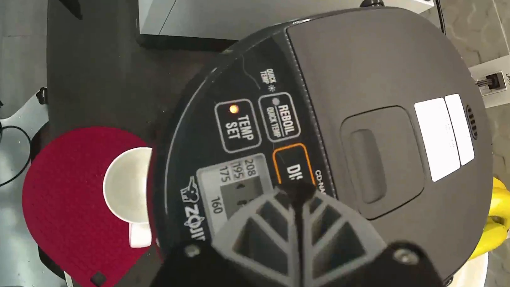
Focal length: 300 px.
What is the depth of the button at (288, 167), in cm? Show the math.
Actual span ~ 1.7 cm
Opposite edges: (276, 170), (310, 163)
Span in pixels = sqrt((310 - 276)**2 + (170 - 163)**2) = 35 px
Distance from the camera = focal length * actual span / span in pixels = 300 * 1.7 / 35 = 14.6 cm
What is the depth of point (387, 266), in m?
0.070
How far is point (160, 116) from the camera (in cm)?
42.7
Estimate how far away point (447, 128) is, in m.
0.213
